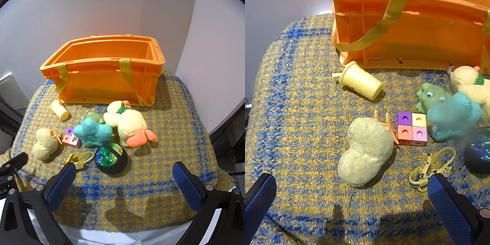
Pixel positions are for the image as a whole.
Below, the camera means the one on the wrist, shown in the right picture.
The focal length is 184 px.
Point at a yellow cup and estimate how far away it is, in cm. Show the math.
Pixel: (361, 80)
Edges: (351, 89), (365, 71)
Size in pixels = sqrt((365 - 351)**2 + (89 - 71)**2) = 23 px
Physical size ~ 3.2 cm
Depth = focal length * physical size / size in pixels = 184 * 3.2 / 23 = 25.6 cm
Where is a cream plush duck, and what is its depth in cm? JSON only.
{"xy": [482, 96], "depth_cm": 20.1}
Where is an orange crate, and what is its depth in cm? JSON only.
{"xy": [417, 45], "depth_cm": 24.9}
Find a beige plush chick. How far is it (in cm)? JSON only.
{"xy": [365, 151], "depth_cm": 19.7}
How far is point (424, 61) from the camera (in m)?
0.28
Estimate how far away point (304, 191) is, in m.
0.21
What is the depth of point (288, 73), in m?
0.29
